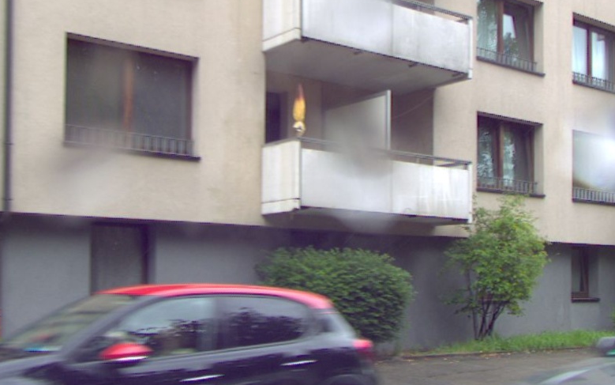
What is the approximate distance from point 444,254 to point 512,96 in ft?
13.7

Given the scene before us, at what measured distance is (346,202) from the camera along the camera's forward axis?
13.7m

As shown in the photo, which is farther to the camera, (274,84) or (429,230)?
(429,230)

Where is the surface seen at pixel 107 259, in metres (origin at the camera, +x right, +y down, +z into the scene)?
(-3.37, 1.07, 12.77)

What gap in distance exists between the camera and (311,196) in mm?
13245

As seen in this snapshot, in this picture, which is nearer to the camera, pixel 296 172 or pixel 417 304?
pixel 296 172

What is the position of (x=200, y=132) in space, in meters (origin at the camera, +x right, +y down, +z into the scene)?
(-1.81, -0.97, 13.05)

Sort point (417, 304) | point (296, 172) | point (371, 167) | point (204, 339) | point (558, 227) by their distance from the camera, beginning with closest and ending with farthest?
point (204, 339)
point (296, 172)
point (371, 167)
point (417, 304)
point (558, 227)

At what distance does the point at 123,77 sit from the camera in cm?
1248

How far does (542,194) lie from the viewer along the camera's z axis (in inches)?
748

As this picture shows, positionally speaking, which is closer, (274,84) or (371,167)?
(371,167)

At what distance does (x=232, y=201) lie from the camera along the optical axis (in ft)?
43.8

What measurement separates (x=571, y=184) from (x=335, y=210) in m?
7.93

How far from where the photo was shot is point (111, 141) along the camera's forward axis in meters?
12.2

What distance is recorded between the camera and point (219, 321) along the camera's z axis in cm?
584

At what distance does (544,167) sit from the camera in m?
19.0

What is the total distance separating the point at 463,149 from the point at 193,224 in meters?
6.80

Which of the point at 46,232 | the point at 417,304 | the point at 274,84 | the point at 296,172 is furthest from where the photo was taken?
the point at 417,304

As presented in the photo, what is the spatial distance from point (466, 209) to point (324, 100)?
11.7 ft

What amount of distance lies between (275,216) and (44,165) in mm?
4328

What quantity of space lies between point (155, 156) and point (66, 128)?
1.50 meters

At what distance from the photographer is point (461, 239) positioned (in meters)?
16.6

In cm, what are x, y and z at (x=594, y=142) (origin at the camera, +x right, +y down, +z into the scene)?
(798, -130, 2289)
